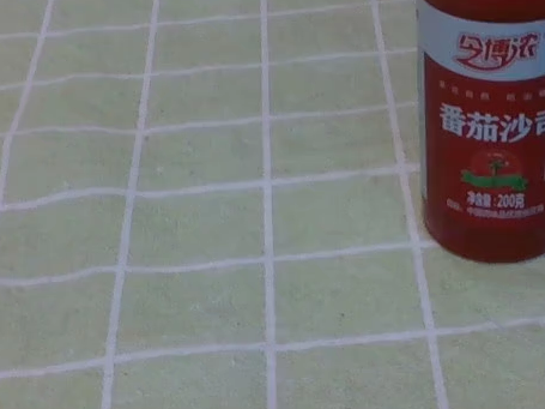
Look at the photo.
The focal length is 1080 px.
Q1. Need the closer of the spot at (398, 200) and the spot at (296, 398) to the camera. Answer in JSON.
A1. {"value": "spot at (296, 398)"}

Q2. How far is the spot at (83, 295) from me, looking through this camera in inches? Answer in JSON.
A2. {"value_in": 13.3}

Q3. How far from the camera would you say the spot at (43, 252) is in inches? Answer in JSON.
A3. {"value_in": 14.1}

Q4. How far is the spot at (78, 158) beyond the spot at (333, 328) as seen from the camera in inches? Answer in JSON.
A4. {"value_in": 3.2}

